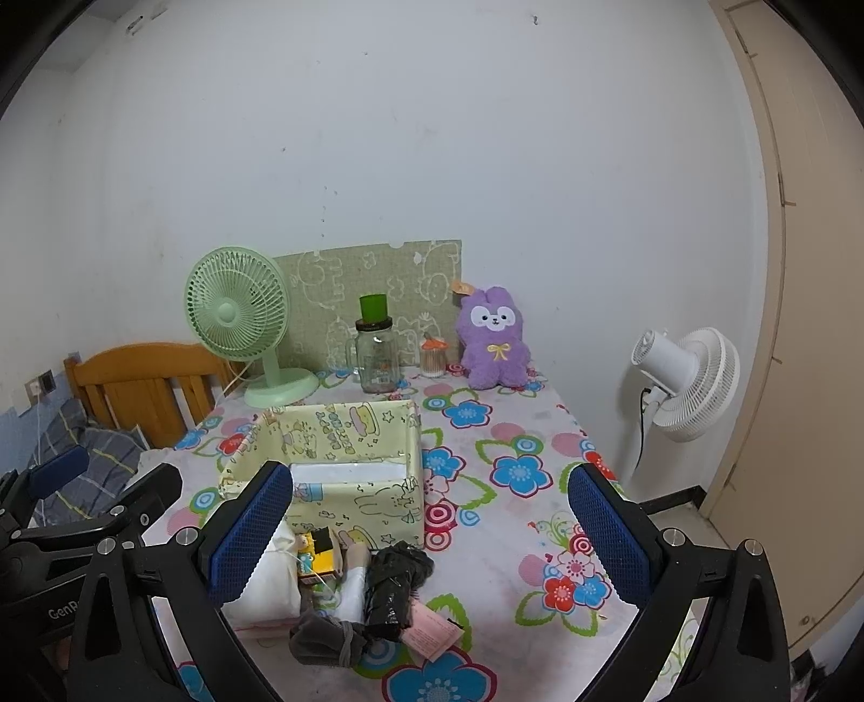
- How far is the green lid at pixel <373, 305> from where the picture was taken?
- Approx. 60.3 centimeters
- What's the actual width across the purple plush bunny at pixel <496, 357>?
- Approx. 12.0 centimeters
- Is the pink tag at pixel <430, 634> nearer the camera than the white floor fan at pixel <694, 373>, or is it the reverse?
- The pink tag
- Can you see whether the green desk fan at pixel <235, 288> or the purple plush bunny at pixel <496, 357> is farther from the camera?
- The purple plush bunny
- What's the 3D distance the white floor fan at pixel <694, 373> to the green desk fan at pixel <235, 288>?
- Approx. 94.9 centimeters
